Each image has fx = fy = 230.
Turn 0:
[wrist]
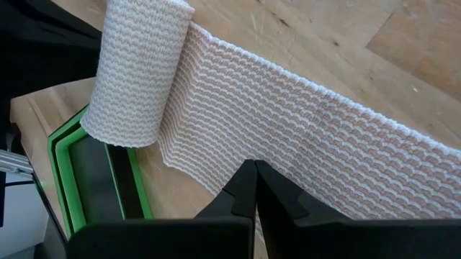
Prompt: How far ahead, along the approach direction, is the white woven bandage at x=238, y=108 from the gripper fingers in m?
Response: 0.010 m

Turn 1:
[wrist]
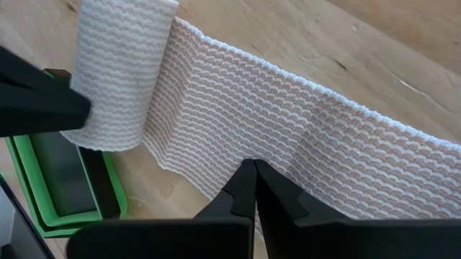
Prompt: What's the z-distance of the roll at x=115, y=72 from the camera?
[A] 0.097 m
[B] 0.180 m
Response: [A]

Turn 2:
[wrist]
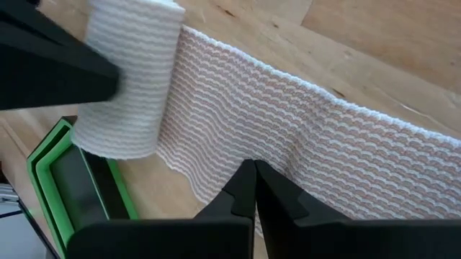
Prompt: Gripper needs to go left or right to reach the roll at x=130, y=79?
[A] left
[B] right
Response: [A]

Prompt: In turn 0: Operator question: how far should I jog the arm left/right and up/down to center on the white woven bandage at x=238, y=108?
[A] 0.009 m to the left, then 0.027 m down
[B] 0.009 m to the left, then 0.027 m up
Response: [B]

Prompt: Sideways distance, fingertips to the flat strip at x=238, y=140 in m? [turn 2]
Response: 0.009 m to the left

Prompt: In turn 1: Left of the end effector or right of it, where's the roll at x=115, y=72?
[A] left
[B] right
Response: [A]

